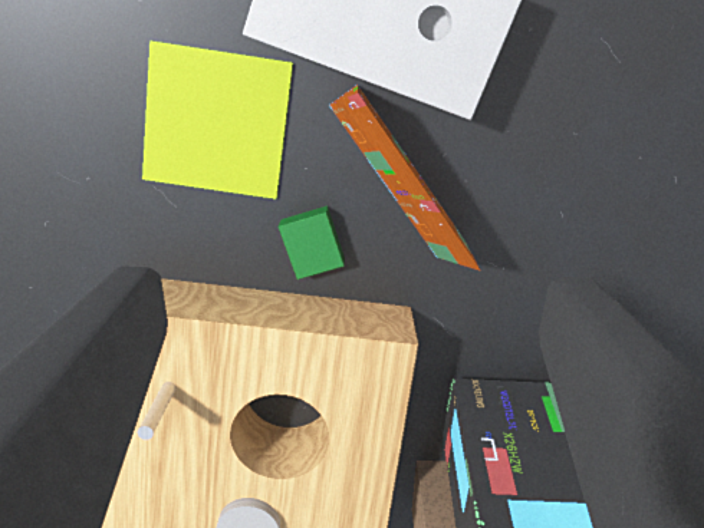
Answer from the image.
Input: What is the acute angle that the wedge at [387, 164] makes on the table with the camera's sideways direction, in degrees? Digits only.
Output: 55
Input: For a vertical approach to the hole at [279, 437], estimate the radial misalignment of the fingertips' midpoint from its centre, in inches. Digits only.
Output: 6.4
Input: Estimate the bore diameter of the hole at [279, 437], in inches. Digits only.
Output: 2.0
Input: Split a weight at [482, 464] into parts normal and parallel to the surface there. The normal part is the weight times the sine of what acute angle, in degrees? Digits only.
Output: 13
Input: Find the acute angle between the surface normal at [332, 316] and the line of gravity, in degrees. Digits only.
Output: 90
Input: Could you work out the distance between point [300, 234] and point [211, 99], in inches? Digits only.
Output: 3.2
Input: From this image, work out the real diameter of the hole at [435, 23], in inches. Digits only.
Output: 0.6
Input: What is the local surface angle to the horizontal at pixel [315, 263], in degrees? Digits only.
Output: 0
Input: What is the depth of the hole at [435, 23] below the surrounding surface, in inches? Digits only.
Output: 0.5
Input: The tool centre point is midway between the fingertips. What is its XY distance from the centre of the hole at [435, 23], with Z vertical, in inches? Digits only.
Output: 2.3
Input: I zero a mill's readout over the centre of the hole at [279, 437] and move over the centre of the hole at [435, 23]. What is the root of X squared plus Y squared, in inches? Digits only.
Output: 8.6
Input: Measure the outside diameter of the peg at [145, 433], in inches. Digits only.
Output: 0.3
